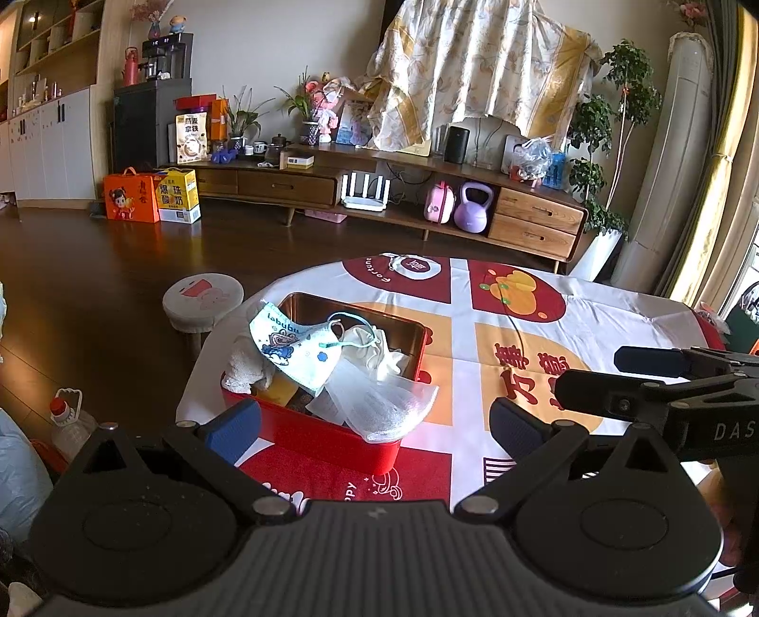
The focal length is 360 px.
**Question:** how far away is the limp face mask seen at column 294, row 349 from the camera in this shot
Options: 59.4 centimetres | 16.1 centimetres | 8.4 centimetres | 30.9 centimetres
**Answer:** 30.9 centimetres

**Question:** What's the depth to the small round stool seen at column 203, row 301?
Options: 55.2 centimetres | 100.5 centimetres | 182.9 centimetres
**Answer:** 100.5 centimetres

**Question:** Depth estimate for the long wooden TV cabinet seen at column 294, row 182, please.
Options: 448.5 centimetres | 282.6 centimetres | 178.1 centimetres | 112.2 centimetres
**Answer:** 178.1 centimetres

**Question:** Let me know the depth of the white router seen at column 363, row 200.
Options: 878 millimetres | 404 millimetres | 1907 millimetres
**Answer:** 1907 millimetres

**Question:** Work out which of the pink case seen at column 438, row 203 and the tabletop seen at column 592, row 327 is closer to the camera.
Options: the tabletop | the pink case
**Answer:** the tabletop

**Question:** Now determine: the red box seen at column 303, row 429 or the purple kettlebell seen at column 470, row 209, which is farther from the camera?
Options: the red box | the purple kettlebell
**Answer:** the purple kettlebell

